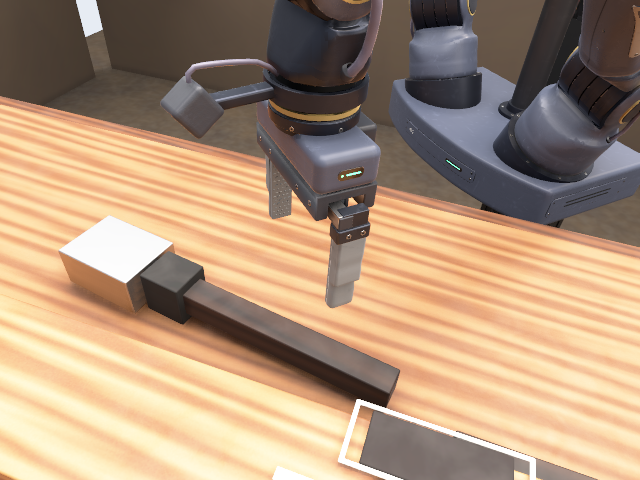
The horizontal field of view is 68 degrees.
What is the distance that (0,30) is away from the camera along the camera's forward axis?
2190 millimetres

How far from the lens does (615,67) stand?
1.869 ft

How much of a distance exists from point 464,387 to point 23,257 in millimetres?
542

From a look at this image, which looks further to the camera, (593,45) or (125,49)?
(125,49)

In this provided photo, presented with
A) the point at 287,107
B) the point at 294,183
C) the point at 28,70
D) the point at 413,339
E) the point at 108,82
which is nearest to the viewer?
the point at 287,107

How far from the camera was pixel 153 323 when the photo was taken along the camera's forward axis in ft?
1.711

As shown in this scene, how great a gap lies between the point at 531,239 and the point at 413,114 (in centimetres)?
38.9

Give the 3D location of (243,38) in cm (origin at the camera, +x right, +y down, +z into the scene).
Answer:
(-41.0, -108.1, 253.2)

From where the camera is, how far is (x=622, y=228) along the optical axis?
2000 mm

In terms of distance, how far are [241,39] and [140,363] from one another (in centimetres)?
245.9

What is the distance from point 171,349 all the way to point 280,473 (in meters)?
0.212

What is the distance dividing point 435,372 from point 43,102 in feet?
8.925

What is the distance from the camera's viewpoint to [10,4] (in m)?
2.204

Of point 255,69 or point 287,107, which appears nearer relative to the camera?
point 287,107

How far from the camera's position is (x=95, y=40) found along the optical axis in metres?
3.275

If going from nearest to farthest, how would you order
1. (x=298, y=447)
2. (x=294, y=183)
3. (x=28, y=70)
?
1. (x=294, y=183)
2. (x=298, y=447)
3. (x=28, y=70)

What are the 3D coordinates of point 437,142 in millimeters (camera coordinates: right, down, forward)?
(222, -184, 893)

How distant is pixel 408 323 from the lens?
21.36 inches

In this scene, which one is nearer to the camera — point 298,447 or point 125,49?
point 298,447

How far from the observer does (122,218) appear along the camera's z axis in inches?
25.71

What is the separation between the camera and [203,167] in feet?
2.494

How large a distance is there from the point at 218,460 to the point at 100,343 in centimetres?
15.4

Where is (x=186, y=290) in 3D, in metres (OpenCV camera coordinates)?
(-0.142, 0.054, 0.503)
